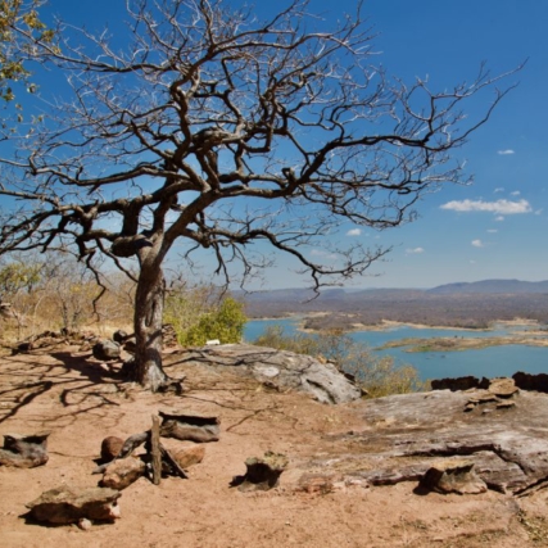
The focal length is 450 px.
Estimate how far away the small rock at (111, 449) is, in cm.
518.8
